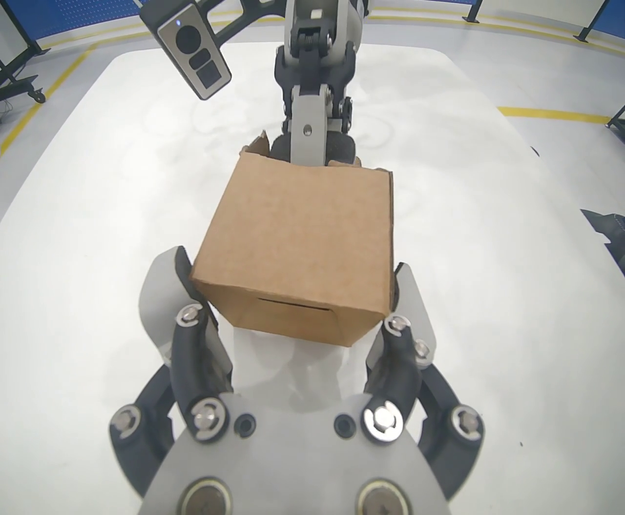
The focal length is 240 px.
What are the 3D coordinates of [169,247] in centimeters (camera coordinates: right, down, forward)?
(-10.7, -1.2, 19.1)

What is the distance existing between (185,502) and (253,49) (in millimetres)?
530

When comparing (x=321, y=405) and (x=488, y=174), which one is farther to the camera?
(x=488, y=174)

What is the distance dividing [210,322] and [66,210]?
0.235 meters

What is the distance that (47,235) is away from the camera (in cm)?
19.5

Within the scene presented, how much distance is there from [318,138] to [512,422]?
21.3 centimetres

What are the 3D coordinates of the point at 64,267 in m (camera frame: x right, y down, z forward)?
(-0.192, 0.005, 0.180)

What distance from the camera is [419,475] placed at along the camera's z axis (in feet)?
0.156

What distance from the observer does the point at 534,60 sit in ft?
5.652

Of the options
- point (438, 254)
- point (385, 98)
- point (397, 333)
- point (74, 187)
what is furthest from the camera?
point (385, 98)

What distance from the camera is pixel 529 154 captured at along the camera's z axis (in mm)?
262

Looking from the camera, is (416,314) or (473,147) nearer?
(416,314)

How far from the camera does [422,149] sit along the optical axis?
0.850 feet

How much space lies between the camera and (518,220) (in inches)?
8.34

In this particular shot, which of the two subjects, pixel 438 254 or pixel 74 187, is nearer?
pixel 438 254

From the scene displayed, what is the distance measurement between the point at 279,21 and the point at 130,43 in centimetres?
138.0

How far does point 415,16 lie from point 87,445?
11.496ft

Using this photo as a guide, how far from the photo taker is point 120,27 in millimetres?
2034

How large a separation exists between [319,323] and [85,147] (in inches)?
13.22

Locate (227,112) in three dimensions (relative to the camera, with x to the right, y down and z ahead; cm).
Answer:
(-8.9, -18.7, 28.6)

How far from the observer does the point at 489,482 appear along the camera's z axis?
0.119m

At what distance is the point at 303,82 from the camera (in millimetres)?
129

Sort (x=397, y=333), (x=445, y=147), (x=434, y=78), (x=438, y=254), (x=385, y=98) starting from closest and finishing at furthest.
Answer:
1. (x=397, y=333)
2. (x=438, y=254)
3. (x=445, y=147)
4. (x=385, y=98)
5. (x=434, y=78)
